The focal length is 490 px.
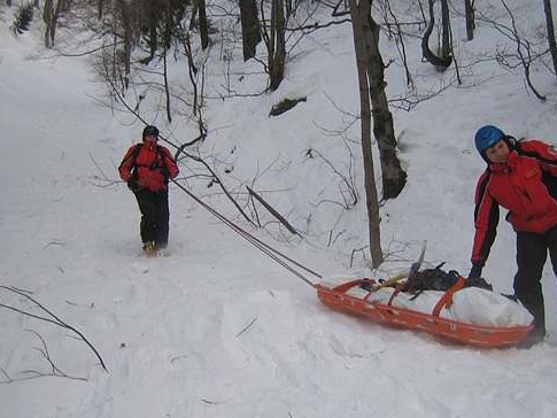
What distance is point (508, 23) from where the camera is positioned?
11515 millimetres

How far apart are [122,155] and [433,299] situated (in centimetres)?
1311

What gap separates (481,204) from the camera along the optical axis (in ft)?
13.3

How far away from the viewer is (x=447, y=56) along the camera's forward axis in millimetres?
10210

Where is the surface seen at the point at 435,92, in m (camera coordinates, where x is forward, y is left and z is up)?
(9.29, -3.03, 2.24)

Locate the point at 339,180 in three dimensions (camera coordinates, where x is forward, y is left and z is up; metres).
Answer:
(8.67, -1.09, 0.50)

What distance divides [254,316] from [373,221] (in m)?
2.20

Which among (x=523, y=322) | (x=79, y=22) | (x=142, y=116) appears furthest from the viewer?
(x=79, y=22)

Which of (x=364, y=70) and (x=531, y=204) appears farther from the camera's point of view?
(x=364, y=70)

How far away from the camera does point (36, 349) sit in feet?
15.1

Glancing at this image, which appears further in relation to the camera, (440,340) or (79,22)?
(79,22)

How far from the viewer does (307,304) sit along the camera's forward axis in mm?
4599

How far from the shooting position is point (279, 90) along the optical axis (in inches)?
491

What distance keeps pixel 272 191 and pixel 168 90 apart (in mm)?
7528

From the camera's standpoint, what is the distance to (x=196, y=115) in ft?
46.4

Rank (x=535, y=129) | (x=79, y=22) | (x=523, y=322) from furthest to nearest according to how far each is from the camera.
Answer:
1. (x=79, y=22)
2. (x=535, y=129)
3. (x=523, y=322)

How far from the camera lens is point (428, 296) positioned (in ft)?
13.0

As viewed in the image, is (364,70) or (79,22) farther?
(79,22)

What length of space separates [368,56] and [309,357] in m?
4.53

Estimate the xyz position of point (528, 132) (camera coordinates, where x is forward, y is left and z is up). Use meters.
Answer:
(7.20, -3.78, 1.15)

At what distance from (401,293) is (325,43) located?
36.0 ft

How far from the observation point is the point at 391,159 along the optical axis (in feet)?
24.5

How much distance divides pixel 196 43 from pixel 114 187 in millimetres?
10514
